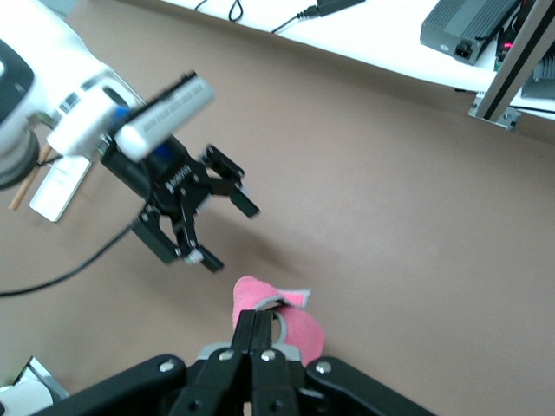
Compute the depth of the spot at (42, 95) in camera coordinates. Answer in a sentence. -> The picture puts the spot at (42, 95) at a depth of 36.2 centimetres.
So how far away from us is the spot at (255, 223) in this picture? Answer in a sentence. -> Measured from the camera, the spot at (255, 223) is 69.2 centimetres away.
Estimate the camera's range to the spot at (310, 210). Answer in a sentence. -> The estimated depth of the spot at (310, 210) from the camera is 66.8 centimetres.
